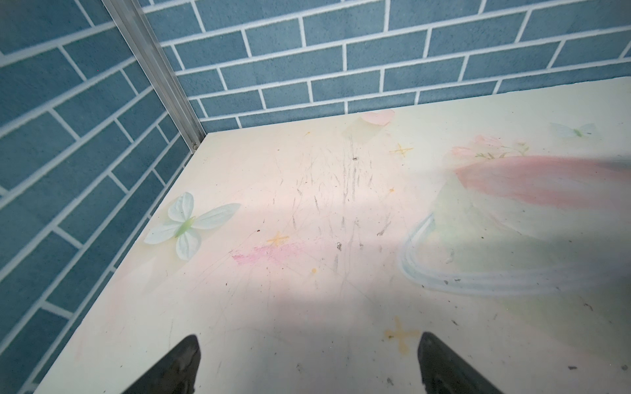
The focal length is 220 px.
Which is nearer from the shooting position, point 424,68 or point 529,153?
point 529,153

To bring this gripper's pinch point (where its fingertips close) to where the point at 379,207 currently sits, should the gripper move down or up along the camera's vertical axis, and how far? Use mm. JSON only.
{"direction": "up", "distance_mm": 53}

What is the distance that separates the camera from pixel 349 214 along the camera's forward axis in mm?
238

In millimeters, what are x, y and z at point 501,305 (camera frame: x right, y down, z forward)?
(140, 64, 160)

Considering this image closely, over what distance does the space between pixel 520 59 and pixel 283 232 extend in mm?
426

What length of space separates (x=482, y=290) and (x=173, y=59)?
0.524 meters

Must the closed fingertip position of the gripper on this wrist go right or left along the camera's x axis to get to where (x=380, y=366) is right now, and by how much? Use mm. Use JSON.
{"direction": "right", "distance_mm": 49}

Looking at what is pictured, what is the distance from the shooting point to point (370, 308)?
17.3 cm

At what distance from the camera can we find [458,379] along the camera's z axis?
0.068m

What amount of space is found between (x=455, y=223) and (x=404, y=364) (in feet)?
0.423

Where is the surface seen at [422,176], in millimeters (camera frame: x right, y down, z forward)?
(132, -37, 255)

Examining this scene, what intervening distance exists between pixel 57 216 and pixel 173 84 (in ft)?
0.878

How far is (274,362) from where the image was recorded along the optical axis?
0.530 ft

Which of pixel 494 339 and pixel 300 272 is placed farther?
pixel 300 272

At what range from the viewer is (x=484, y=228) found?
0.658ft

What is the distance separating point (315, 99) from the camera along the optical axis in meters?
0.406

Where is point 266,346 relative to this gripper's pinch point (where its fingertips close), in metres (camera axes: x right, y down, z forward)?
(-0.032, 0.046, 0.074)

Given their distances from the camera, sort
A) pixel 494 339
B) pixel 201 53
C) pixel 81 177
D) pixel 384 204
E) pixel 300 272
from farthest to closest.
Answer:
1. pixel 201 53
2. pixel 81 177
3. pixel 384 204
4. pixel 300 272
5. pixel 494 339

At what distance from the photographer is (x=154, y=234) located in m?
0.273

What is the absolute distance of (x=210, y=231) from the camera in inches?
10.22

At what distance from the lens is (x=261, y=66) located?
14.86 inches

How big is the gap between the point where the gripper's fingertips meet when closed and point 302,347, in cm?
8.3

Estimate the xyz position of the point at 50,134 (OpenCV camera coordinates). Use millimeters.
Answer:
(-286, -81, 245)

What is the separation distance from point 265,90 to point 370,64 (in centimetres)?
18.8

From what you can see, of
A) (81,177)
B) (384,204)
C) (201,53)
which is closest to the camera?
(384,204)

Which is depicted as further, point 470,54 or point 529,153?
point 470,54

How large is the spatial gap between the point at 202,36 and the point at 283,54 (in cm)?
13.2
